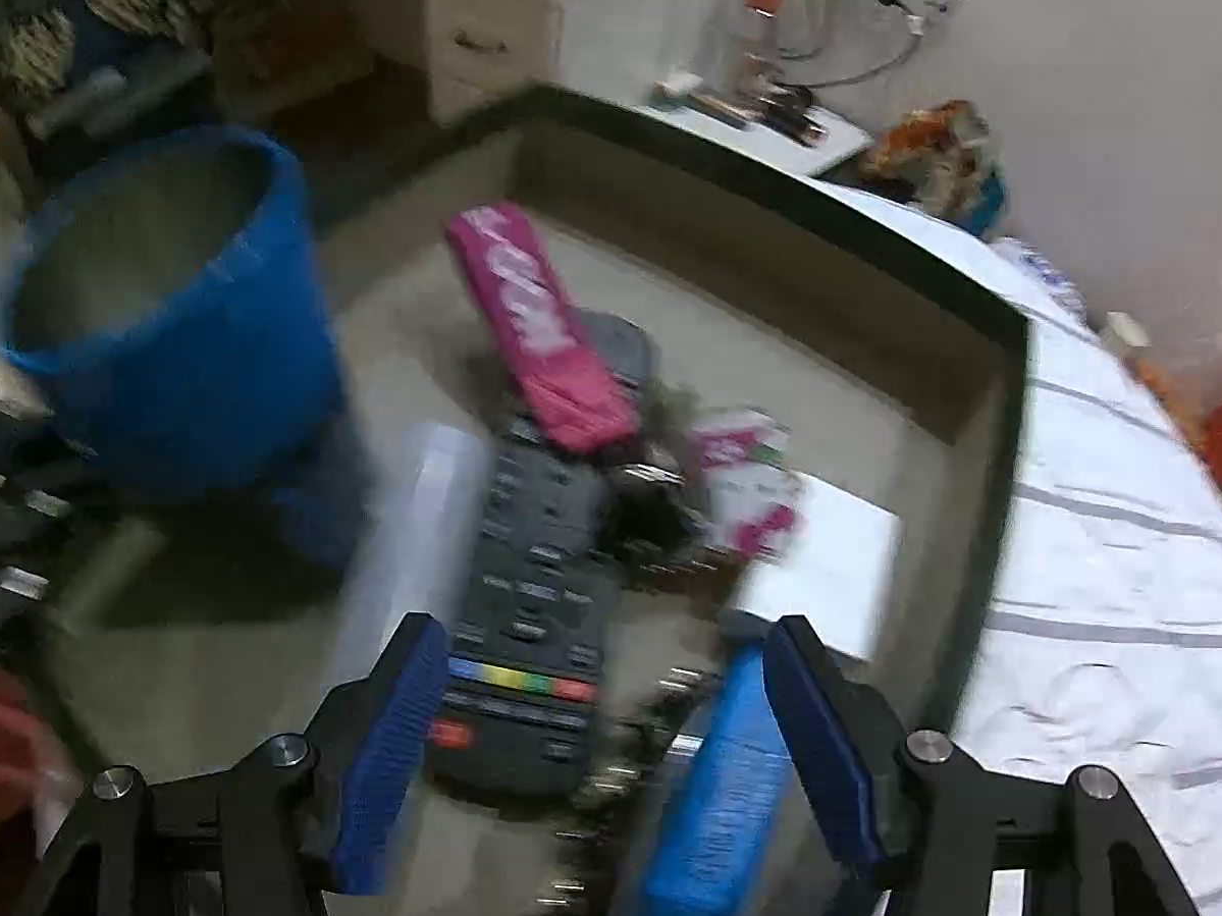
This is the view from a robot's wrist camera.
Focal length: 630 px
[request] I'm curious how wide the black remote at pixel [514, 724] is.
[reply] 3.6 centimetres
